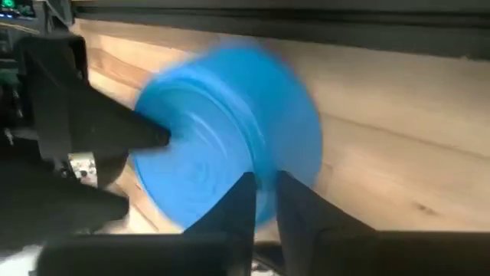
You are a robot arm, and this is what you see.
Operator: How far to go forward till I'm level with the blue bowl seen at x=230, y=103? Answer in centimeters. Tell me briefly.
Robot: Around 0.5 cm forward.
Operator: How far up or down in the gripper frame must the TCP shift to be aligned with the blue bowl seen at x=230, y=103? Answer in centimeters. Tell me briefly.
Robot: Target offset 3.4 cm up.
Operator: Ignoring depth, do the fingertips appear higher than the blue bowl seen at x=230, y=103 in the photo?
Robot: No.
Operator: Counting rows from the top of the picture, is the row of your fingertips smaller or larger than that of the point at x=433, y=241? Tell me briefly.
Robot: The row number is smaller for the fingertips.
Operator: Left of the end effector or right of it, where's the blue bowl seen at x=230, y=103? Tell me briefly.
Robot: Confirmed: left.
